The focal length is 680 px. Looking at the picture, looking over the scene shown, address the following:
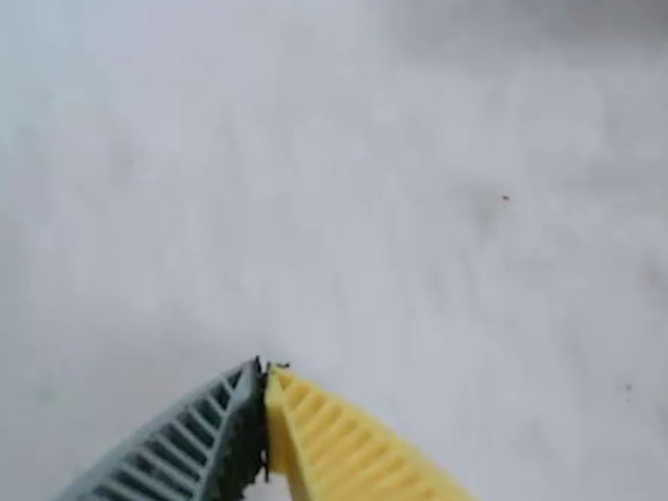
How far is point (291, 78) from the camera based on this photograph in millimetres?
198

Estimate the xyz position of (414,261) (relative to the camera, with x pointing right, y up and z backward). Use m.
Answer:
(0.021, -0.003, -0.178)

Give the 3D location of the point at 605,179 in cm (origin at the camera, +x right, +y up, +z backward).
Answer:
(7.1, 1.8, -18.2)

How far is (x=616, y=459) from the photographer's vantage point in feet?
0.521

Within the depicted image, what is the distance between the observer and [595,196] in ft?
0.591

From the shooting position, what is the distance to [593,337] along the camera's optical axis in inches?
6.62

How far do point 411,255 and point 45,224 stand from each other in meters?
0.101

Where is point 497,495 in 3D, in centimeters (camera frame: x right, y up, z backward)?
(3.7, -5.6, -15.8)

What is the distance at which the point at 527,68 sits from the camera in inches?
7.64

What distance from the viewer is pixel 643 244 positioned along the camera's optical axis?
0.175m

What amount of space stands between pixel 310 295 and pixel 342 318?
1.0 cm

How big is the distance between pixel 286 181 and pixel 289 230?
15 mm

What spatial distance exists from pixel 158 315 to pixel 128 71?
0.253ft

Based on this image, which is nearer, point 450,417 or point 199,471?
point 199,471

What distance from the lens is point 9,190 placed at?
191 millimetres

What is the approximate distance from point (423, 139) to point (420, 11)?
4.2 centimetres

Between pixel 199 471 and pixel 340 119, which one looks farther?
pixel 340 119

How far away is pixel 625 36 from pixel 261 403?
0.486 feet

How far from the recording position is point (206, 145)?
192mm

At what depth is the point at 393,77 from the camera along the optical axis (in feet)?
0.643
